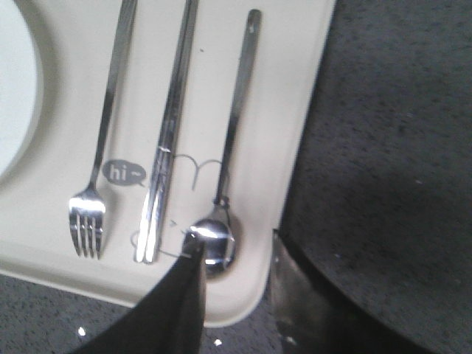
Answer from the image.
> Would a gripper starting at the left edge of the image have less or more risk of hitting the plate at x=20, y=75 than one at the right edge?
more
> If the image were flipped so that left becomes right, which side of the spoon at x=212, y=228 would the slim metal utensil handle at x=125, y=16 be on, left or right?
right
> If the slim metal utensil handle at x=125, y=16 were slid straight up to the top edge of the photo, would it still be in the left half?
yes
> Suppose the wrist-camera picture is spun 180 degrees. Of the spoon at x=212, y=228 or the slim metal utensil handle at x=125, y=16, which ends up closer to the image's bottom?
the slim metal utensil handle
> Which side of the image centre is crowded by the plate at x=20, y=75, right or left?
left
